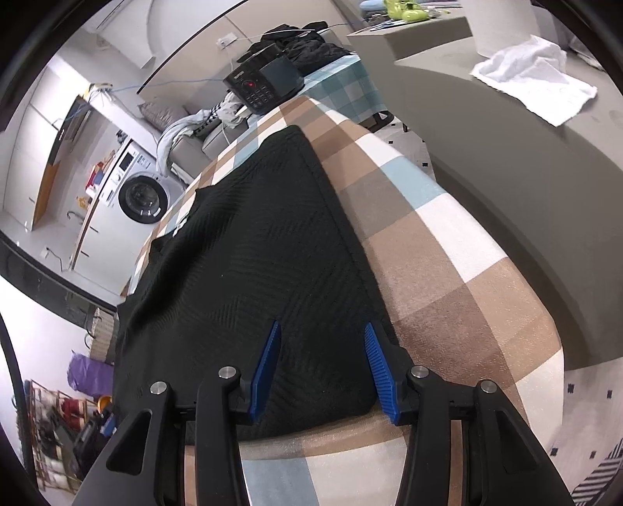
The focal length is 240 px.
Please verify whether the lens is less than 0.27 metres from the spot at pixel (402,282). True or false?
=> True
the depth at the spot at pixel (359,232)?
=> 181 millimetres from the camera.
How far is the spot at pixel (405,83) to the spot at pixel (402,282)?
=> The distance is about 254 millimetres.
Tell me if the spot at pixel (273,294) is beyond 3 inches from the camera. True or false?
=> True
